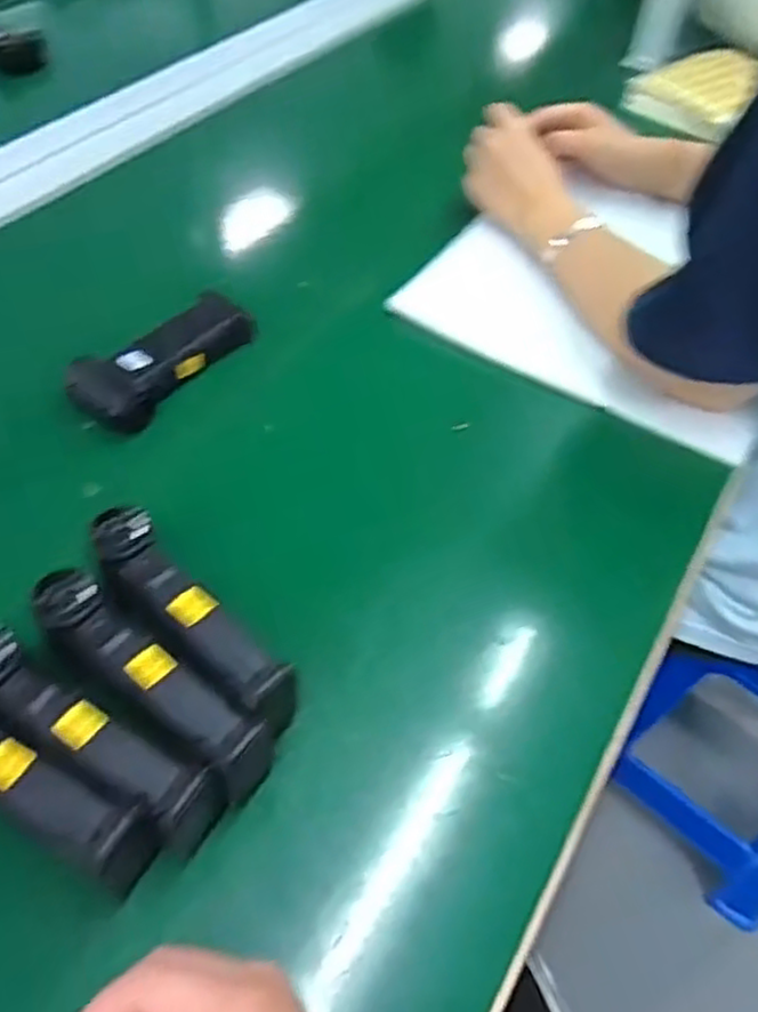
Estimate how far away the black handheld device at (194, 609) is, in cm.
44.3
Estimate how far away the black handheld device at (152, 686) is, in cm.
43.1
